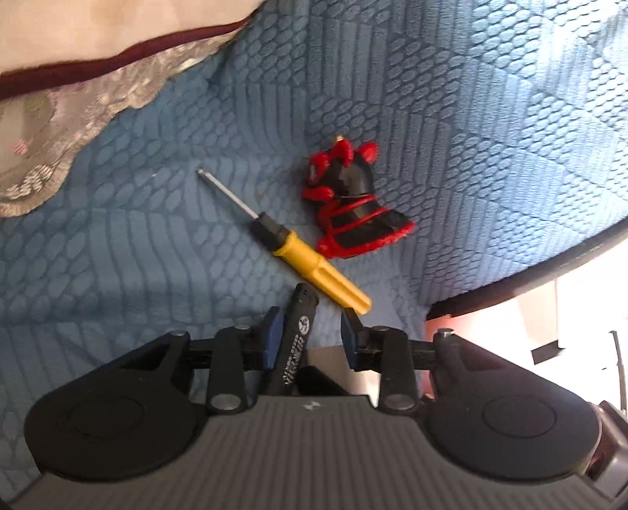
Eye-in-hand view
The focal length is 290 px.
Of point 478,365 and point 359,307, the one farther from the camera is point 359,307.
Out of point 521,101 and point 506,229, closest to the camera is point 521,101.
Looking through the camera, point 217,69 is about 18.7 cm away.
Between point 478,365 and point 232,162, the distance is 17.9 cm.
